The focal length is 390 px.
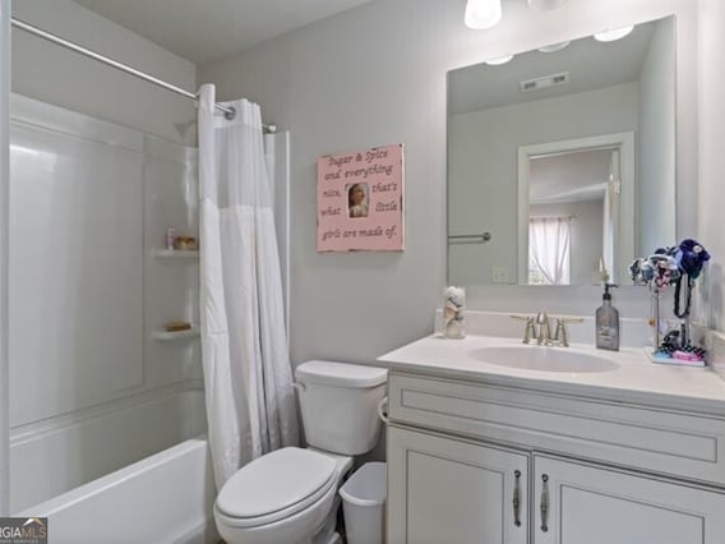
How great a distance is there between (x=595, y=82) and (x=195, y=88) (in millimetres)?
2235

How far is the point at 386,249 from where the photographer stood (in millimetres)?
1807

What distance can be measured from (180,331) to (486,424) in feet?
5.93

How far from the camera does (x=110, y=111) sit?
2062 millimetres

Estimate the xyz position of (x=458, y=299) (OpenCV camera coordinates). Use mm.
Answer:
(393, 111, 1565)

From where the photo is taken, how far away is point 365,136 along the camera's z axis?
6.15 feet

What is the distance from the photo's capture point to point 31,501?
1.68 metres

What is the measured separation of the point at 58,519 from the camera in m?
1.25

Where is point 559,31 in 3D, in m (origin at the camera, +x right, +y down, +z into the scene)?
(0.75, -0.92, 1.46)

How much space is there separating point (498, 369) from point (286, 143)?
159 cm

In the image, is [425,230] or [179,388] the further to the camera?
[179,388]

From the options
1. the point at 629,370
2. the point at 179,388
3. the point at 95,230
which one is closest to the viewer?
the point at 629,370

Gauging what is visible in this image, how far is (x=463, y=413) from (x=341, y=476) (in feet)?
2.55

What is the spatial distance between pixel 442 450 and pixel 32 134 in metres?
2.10

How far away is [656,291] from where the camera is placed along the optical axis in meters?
1.21

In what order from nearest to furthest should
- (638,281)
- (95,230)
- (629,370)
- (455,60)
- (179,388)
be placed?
(629,370)
(638,281)
(455,60)
(95,230)
(179,388)

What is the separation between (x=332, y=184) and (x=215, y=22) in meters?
1.04

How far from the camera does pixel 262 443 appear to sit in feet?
6.11

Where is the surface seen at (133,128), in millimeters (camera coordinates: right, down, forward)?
(-1231, -775, 2149)

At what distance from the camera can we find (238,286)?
1.83 m

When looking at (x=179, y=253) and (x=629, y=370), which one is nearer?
(x=629, y=370)

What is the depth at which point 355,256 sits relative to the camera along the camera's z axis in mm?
1913

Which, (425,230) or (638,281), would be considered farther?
(425,230)
